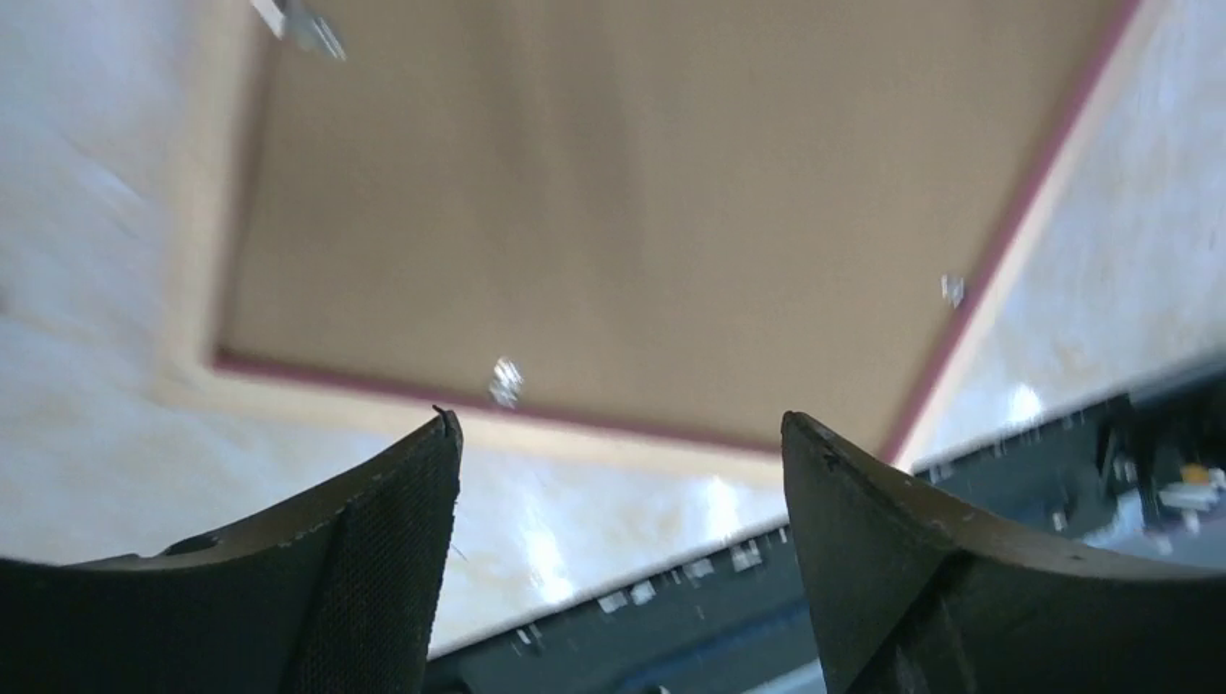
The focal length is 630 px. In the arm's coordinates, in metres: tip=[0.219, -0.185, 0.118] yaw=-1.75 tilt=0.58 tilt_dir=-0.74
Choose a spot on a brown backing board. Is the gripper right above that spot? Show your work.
Brown backing board: at (657, 195)
Where the gripper would land: (531, 295)
Error right in the image ≈ 0.050 m
Error up in the image ≈ 0.037 m
Image right, in the arm's axes = (cos(yaw), sin(yaw)) = (cos(-1.75), sin(-1.75)) = (-0.178, -0.984)
Image up, in the arm's axes = (-sin(yaw), cos(yaw)) = (0.984, -0.178)
Move = error right × image right + error up × image up = 0.050 × (-0.178, -0.984) + 0.037 × (0.984, -0.178) = (0.028, -0.056) m
New position = tip + move = (0.219, -0.185) + (0.028, -0.056) = (0.247, -0.241) m
Distance to move = √(0.028² + (-0.056)²) = 0.063 m
Lined up (within 0.02 m)? 0.063 ≥ 0.02, so no
